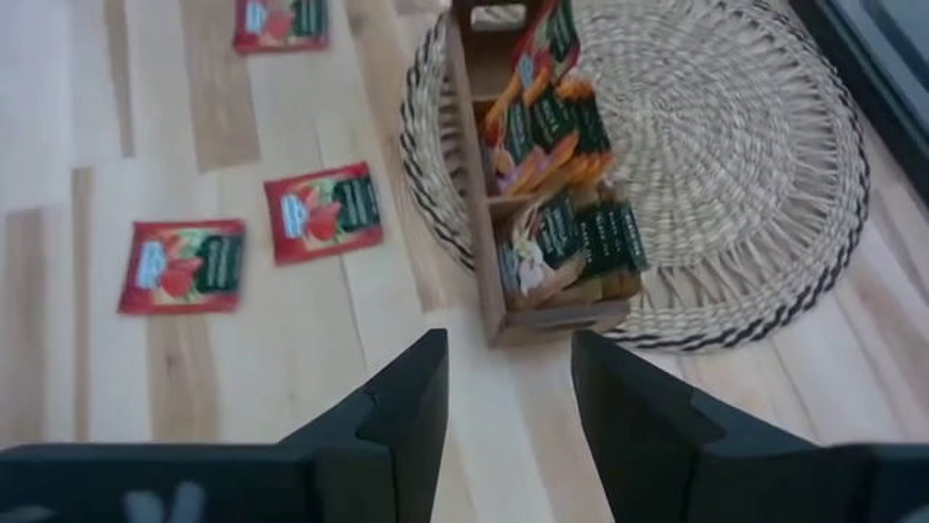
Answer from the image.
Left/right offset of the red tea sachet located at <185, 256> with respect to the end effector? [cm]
20.3 to the left

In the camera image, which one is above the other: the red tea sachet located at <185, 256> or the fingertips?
the red tea sachet located at <185, 256>

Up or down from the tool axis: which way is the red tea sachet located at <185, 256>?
down

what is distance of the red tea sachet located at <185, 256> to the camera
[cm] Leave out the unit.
31.9

